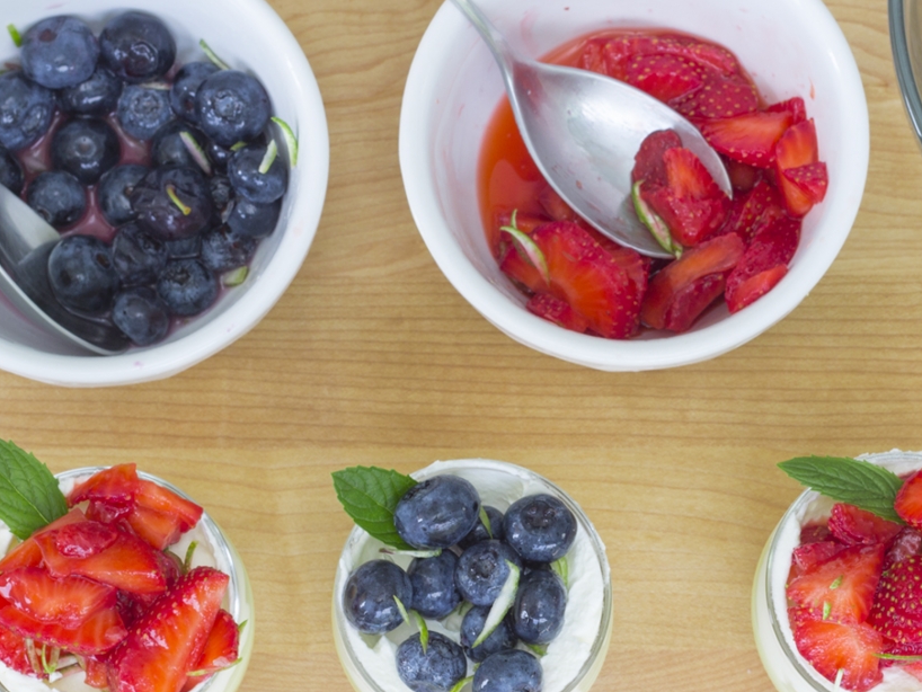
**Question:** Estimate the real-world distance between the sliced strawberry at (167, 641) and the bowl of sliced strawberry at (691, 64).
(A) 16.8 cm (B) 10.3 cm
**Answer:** A

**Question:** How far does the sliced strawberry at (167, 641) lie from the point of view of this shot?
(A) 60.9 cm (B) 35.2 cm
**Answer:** B

